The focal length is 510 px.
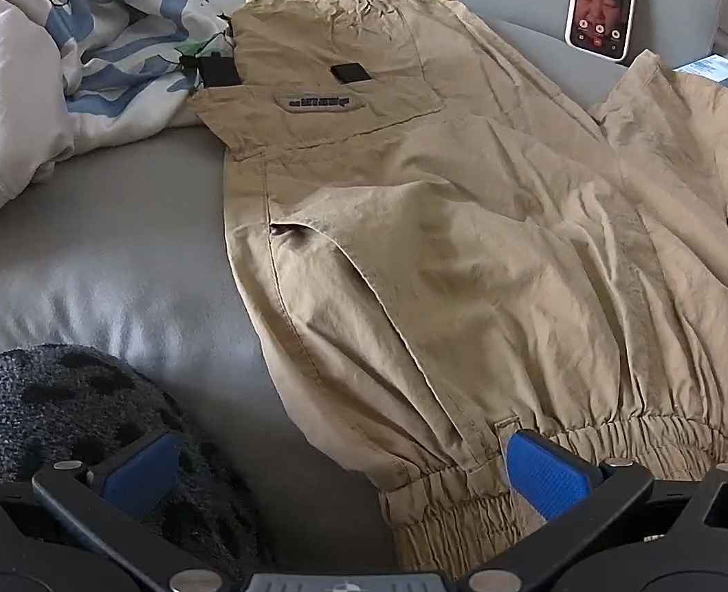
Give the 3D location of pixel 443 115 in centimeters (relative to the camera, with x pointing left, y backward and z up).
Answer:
(-5.8, -35.5, 13.1)

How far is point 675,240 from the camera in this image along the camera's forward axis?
273 mm

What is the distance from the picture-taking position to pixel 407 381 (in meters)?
0.195

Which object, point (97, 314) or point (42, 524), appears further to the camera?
point (97, 314)

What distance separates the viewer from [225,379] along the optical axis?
0.202 m

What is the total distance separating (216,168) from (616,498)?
260 mm

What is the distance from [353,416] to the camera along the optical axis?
196 millimetres

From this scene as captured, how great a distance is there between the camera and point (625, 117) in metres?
0.393

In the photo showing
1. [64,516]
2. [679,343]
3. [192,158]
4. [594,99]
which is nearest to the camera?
[64,516]

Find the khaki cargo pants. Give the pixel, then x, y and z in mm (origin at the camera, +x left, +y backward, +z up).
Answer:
(487, 253), at (-60, -241, 21)

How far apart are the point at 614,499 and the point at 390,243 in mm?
166

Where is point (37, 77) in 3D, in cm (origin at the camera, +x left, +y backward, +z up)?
(17.1, -21.1, 11.7)

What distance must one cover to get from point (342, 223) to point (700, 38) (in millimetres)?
640

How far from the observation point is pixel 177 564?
6.2 centimetres

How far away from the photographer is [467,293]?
22.7 cm

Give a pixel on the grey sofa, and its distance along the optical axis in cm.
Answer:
(81, 268), 21.8 cm

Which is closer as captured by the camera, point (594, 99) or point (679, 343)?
point (679, 343)

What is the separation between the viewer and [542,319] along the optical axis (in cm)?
22.0

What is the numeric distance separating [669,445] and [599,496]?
5.89 inches
